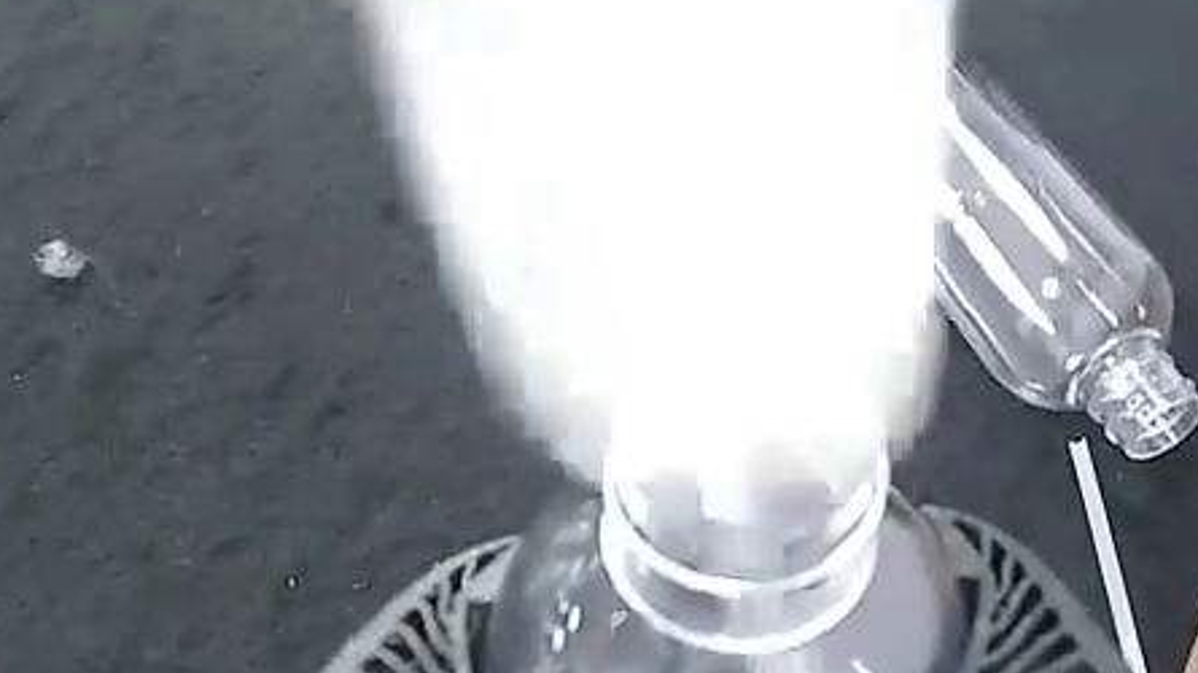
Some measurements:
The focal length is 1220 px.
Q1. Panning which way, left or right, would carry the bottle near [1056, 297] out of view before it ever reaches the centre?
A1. Left.

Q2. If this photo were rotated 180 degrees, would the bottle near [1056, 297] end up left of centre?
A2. Yes.

